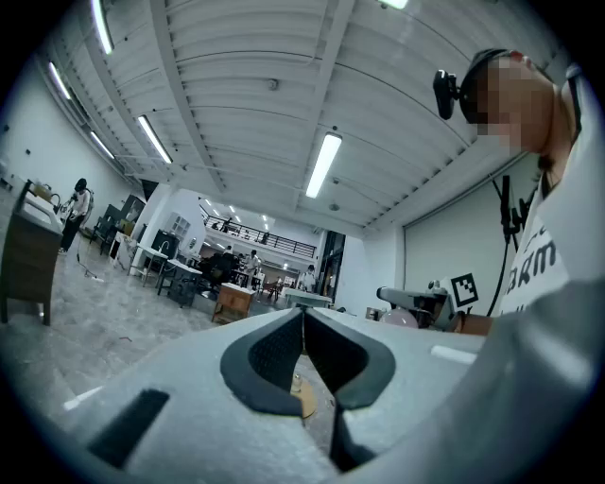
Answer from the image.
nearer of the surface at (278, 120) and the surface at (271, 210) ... surface at (278, 120)
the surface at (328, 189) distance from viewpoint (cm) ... 254
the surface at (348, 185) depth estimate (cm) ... 232
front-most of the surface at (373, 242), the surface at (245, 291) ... surface at (245, 291)
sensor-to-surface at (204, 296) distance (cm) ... 263
